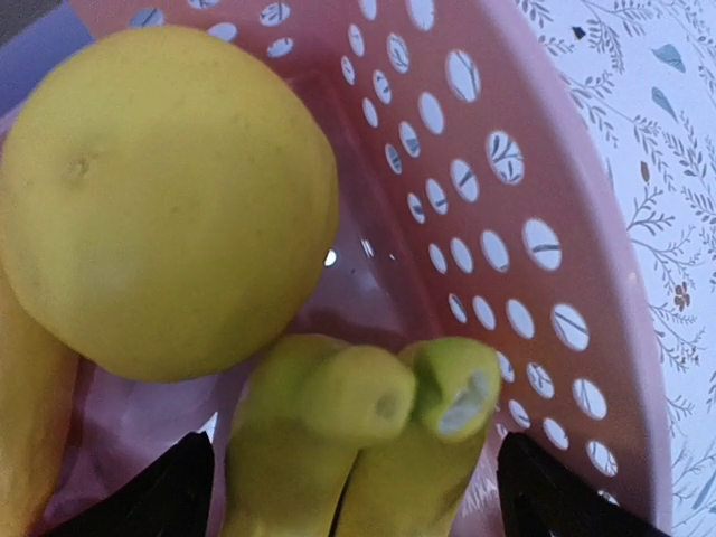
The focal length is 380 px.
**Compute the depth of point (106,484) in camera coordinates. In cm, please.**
roughly 11.0 cm

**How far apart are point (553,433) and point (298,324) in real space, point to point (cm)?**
roughly 8.0 cm

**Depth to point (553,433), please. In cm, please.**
roughly 7.4 cm

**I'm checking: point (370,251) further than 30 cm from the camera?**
no

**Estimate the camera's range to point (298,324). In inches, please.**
roughly 4.6 in

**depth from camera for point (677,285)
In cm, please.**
roughly 13.7 cm

